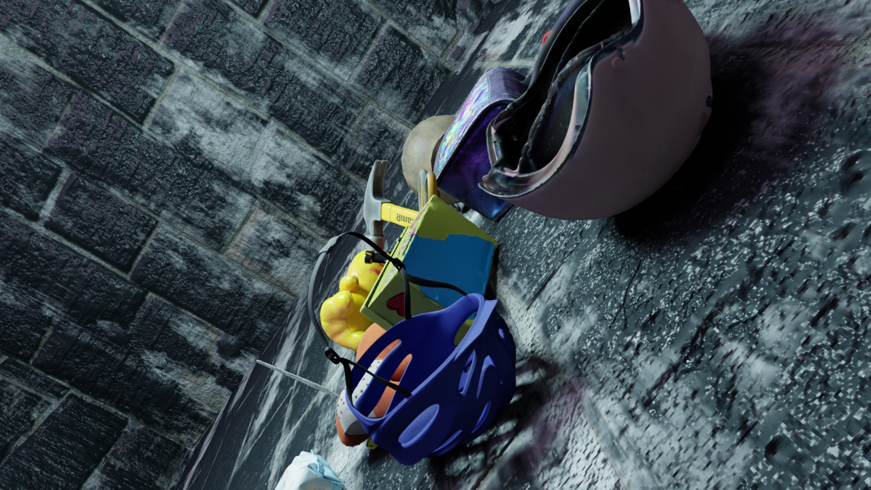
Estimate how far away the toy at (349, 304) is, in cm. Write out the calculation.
Edge pixels: (378, 263), (332, 340)
True size ≈ 16.0 cm
Size in the image = √((378 − 332)² + (340 − 263)²) = 90 px
Focal length ≈ 620 px
Distance = focal length × true size / size in the image = 620 × 16.0 / 90 = 110.2 cm
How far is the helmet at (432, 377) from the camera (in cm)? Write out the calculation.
Edge pixels: (401, 261), (401, 464)
True size ≈ 19.2 cm
Size in the image = 464 − 261 = 203 px
Distance = focal length × true size / size in the image = 620 × 19.2 / 203 = 58.6 cm
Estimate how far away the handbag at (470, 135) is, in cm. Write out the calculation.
Edge pixels: (507, 68), (488, 219)
True size ≈ 23.3 cm
Size in the image = √((507 − 488)² + (219 − 68)²) = 152 px
Distance = focal length × true size / size in the image = 620 × 23.3 / 152 = 95.0 cm
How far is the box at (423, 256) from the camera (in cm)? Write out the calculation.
Edge pixels: (462, 214), (385, 328)
True size ≈ 17.4 cm
Size in the image = √((462 − 385)² + (328 − 214)²) = 138 px
Distance = focal length × true size / size in the image = 620 × 17.4 / 138 = 78.2 cm
